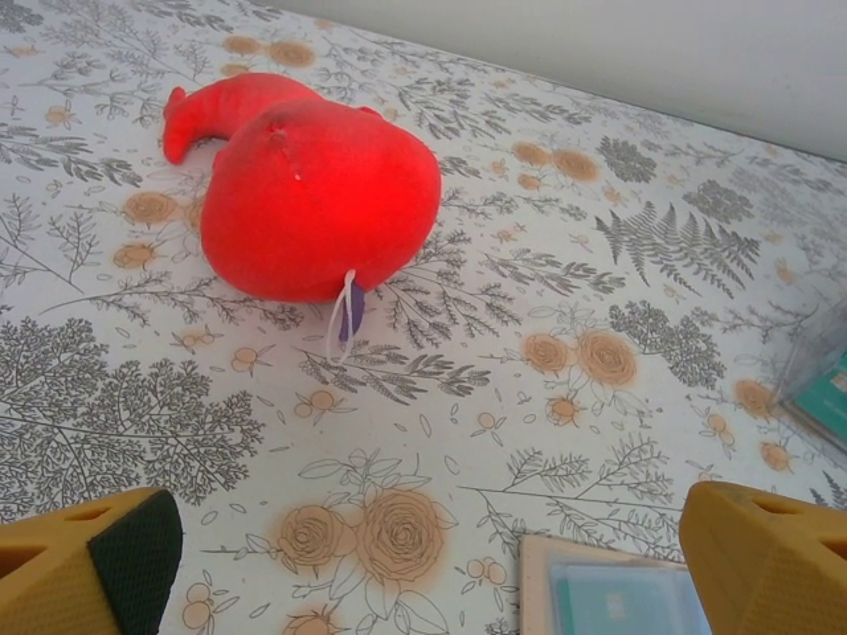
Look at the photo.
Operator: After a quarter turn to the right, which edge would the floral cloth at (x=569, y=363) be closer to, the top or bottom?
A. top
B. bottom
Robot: B.
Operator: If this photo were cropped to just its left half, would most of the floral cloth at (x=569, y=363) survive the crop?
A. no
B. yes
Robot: A.
